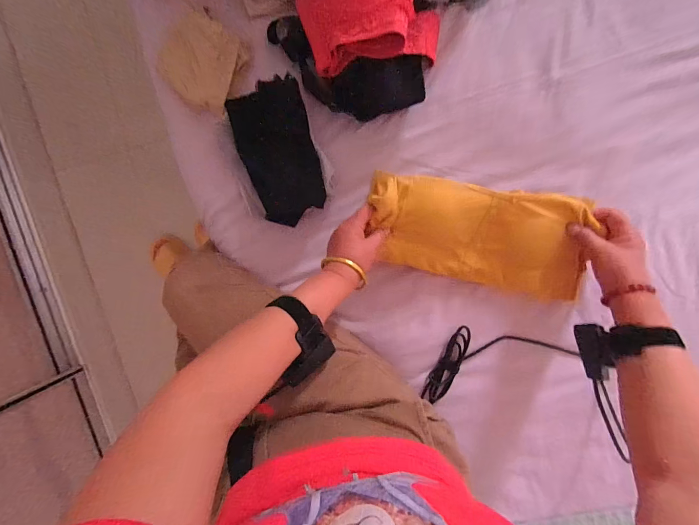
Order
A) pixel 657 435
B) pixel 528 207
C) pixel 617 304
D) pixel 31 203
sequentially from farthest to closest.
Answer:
pixel 31 203, pixel 528 207, pixel 617 304, pixel 657 435

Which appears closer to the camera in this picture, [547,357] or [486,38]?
[486,38]

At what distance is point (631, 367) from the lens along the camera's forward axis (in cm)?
35.3

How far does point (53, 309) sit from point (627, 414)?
129.2cm

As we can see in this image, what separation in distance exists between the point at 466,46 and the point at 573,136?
0.207 metres

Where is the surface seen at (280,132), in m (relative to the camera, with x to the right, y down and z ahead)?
(-0.099, -0.185, 0.461)

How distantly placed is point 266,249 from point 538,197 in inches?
15.54

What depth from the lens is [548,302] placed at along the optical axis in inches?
19.43

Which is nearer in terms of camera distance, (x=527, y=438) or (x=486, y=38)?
(x=486, y=38)

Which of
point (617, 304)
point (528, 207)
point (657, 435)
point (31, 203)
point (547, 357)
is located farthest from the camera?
point (31, 203)

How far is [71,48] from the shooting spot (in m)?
1.001

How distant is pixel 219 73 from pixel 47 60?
0.981 metres

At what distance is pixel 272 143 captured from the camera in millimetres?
462

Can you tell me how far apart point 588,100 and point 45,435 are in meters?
1.280

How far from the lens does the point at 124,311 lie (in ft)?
3.478

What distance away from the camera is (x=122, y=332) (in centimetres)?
103.2

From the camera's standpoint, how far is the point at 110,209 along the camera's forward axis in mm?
1033

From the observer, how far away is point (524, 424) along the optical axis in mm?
545

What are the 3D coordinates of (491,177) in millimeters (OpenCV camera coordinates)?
(216, -129, 491)

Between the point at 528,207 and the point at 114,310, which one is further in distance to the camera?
the point at 114,310

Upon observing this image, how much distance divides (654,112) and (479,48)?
274 millimetres

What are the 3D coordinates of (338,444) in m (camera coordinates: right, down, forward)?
(-0.013, 0.204, 0.363)

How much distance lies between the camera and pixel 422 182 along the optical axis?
1.383 feet
